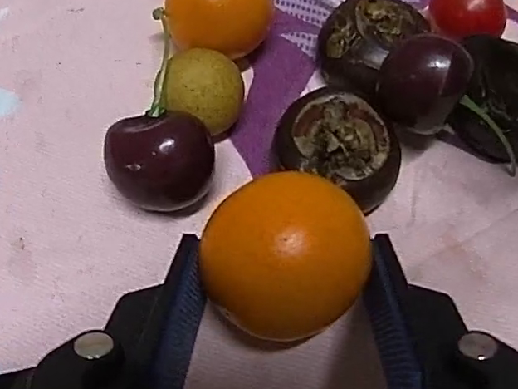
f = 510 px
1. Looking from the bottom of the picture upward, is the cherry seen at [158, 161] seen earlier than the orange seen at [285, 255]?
no
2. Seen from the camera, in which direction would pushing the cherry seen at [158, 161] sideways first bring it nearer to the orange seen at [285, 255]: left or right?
right
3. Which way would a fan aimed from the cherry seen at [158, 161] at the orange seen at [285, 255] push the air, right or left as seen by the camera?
right
